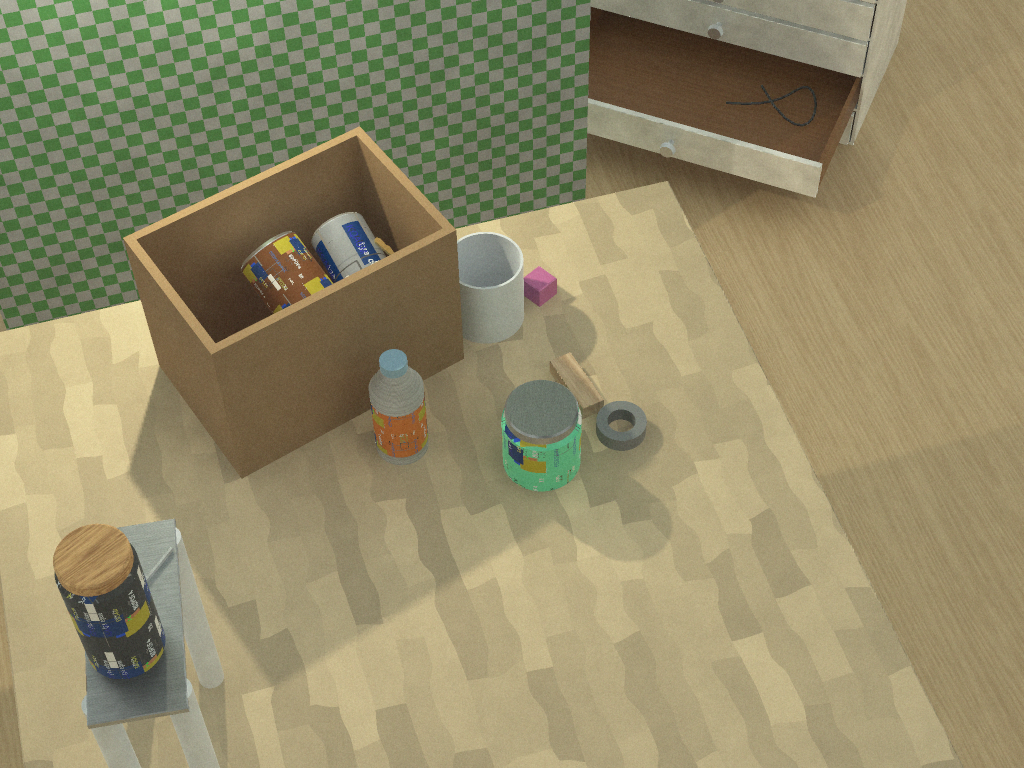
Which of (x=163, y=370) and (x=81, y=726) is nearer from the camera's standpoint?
(x=81, y=726)

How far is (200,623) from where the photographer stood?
1639mm

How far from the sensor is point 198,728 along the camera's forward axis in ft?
4.850

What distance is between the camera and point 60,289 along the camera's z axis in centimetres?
250.0

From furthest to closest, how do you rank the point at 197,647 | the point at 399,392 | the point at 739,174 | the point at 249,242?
the point at 739,174, the point at 249,242, the point at 399,392, the point at 197,647

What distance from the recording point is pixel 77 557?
1.345 m

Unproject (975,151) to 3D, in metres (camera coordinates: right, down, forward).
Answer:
(0.845, -0.424, 3.080)

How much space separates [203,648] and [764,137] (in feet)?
5.459

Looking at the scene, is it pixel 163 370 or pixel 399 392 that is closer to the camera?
pixel 399 392

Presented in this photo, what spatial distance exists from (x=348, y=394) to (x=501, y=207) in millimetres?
805

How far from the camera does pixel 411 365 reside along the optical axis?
194.4 cm

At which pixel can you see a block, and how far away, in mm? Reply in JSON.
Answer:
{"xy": [539, 286], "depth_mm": 2027}

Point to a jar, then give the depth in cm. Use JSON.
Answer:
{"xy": [541, 435], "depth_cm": 180.0}

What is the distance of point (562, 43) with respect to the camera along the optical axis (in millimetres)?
2419

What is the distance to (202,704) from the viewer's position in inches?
67.78

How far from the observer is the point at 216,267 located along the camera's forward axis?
1.929m

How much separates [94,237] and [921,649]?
1.336 m

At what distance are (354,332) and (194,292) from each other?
0.721 feet

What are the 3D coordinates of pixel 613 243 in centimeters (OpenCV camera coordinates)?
(12.7, -17.5, 211.0)
